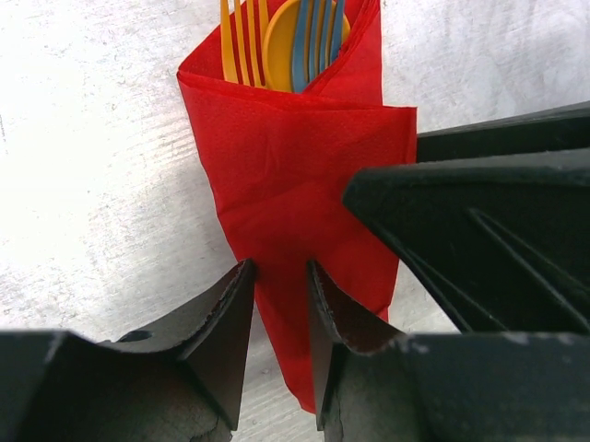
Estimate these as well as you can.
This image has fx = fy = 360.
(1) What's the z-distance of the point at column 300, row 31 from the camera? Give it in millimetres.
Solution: 145 millimetres.
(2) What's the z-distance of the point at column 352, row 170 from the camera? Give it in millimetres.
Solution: 125 millimetres.
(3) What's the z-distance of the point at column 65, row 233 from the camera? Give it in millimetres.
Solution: 145 millimetres.
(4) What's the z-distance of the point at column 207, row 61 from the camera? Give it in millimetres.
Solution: 149 millimetres.
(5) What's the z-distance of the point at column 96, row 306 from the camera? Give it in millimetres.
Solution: 152 millimetres.
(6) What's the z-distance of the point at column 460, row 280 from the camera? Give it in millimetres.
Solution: 98 millimetres.
